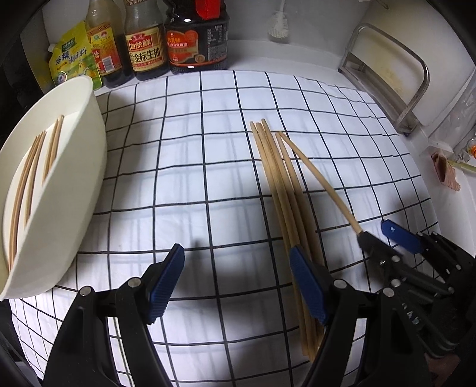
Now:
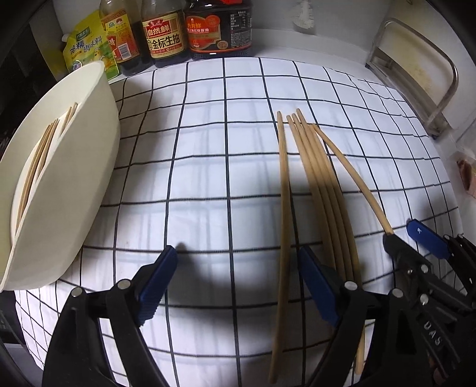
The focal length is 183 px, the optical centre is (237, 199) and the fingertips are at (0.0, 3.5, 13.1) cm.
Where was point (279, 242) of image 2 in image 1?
[253, 238]
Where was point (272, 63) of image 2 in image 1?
[245, 75]
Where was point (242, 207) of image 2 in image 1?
[219, 209]
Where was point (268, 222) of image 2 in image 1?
[242, 221]
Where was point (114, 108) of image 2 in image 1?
[100, 121]
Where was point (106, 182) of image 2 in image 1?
[98, 192]
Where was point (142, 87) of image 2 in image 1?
[126, 101]
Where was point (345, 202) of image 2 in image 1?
[312, 200]
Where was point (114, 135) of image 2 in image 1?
[103, 147]
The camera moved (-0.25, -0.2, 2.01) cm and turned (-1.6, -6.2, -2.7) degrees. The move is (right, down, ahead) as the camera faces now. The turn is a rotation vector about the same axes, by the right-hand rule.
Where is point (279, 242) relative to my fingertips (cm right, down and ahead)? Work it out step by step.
Same point in image 1: (253, 238)
Lens distortion: small
With the camera's turn undone = (253, 238) rotated by (1.6, 6.2, 2.7) degrees = (271, 234)
Parallax in x = 271 - 279 = -8 px, too small to triangulate
Estimated depth ≈ 12.1 cm
Right of the camera = (x - centre x) * depth / focal length = (279 - 237) * 12.1 / 183 = 2.8 cm
Down from the camera = (y - centre y) * depth / focal length = (242 - 199) * 12.1 / 183 = 2.8 cm
From the fingertips = (right, down, depth) - fingertips = (2.8, 2.8, 12.1) - (0.0, 3.5, 13.1) = (2.8, -0.7, -1.0) cm
Between the fingers? maybe
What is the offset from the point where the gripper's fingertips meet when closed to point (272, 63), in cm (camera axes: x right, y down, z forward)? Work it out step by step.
Same point in image 1: (245, 75)
Lens distortion: too large to triangulate
Estimated depth ≈ 18.2 cm
Right of the camera ≈ 4.5 cm
Down from the camera ≈ -17.4 cm
From the fingertips = (right, down, depth) - fingertips = (4.5, -17.4, 18.2) - (0.0, 3.5, 13.1) = (4.5, -20.9, 5.1) cm
Between the fingers? no
